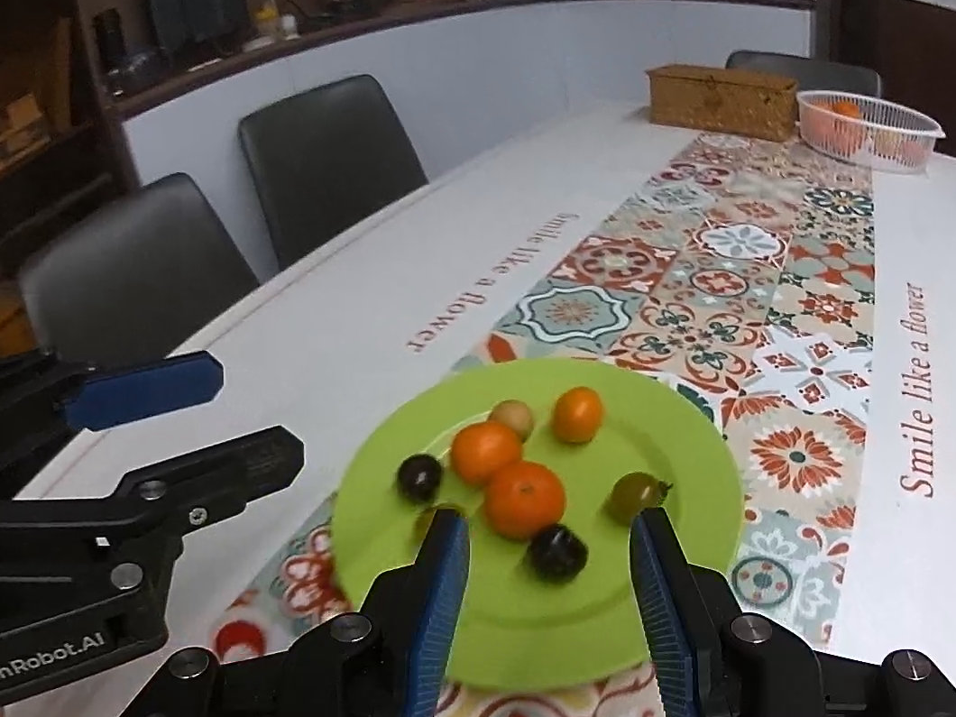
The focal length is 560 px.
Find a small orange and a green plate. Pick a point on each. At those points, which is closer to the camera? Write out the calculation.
Small orange: pixel (523, 494), depth ≈ 26.6 cm
Green plate: pixel (528, 633), depth ≈ 23.2 cm
Comparison: 23.2 < 26.6
Closer: green plate
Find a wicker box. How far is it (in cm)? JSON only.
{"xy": [749, 104], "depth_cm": 80.4}
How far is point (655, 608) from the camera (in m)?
0.093
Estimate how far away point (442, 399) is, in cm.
35.1
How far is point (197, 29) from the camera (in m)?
0.971
